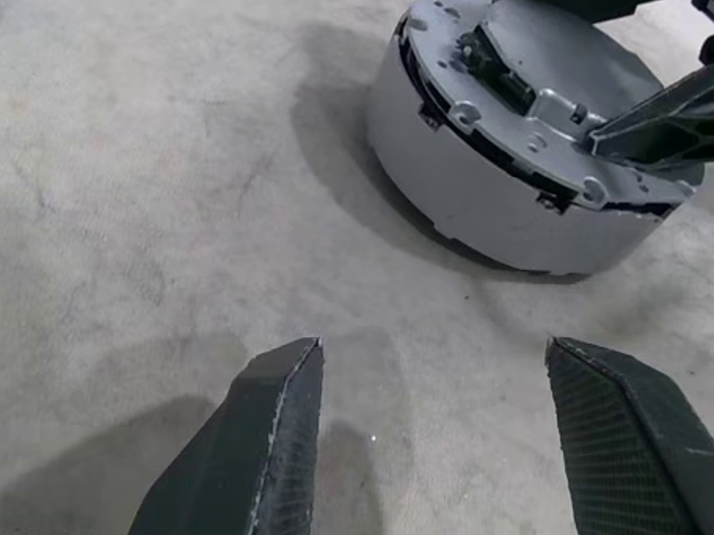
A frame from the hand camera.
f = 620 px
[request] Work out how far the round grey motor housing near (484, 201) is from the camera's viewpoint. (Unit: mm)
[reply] 153 mm
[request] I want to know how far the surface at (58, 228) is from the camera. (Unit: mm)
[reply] 129 mm
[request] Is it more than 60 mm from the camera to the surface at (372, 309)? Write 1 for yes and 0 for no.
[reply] 1
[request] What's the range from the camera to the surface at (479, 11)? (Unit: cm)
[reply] 19 cm
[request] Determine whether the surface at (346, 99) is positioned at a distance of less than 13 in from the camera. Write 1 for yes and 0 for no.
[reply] 1
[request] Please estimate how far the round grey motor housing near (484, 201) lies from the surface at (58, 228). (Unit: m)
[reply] 0.10 m
